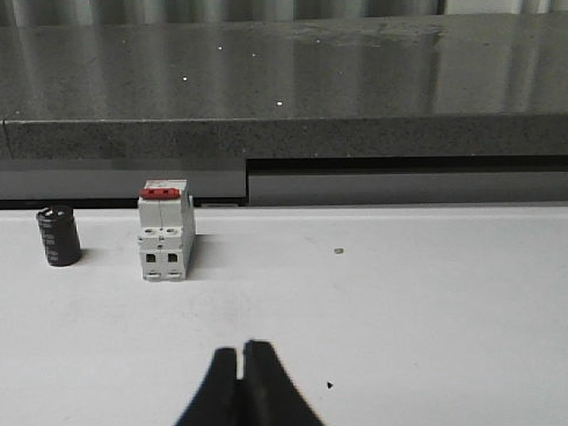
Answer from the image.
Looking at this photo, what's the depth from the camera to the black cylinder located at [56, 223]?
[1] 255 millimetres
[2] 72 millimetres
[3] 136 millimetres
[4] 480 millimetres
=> 4
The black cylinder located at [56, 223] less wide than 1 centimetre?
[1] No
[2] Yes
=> 1
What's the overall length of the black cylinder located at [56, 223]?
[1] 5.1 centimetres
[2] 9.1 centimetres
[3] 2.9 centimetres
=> 1
